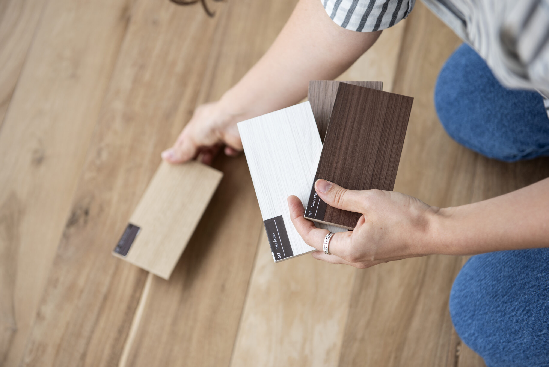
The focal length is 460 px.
How far is the light beige wood sample at pixel [169, 215] located from the surface at [208, 237]? Answer: Roughly 65 millimetres
How far is the dark brown wood sample at pixel [361, 146] located from the wood flooring sample at pixel [282, 171]? Answer: Roughly 80 millimetres
How far is the surface at [147, 113] located from the surface at [420, 279]? Answer: Roughly 456 millimetres
From this vantage point, how far off is the dark brown wood sample at pixel [361, 146]? Answer: Roughly 435 millimetres
Say the depth of the light beige wood sample at pixel [169, 215]. Answer: Roughly 610 millimetres
